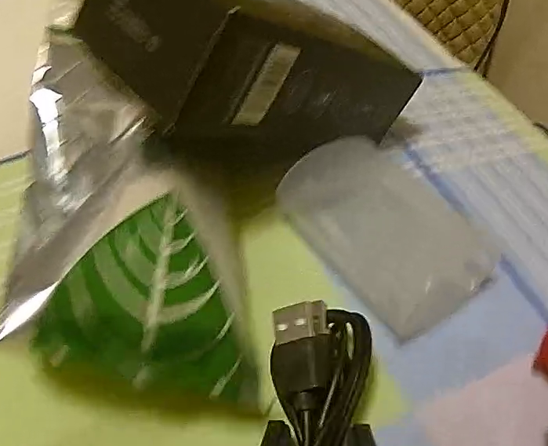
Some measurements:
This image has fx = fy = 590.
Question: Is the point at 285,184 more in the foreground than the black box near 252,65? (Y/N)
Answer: N

